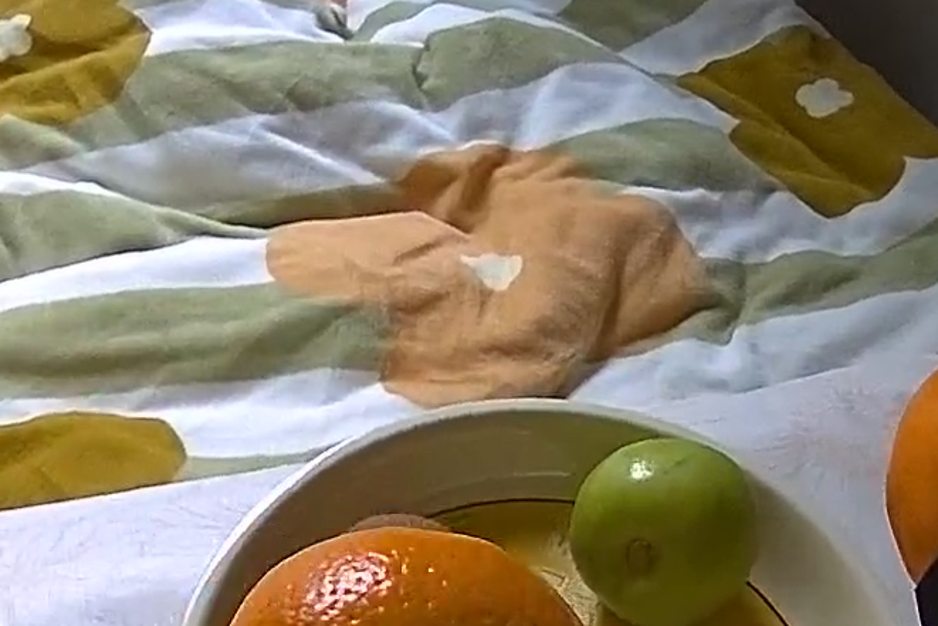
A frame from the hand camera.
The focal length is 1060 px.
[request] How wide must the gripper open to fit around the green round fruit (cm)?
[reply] 5.3 cm
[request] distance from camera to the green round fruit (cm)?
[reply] 28.1 cm
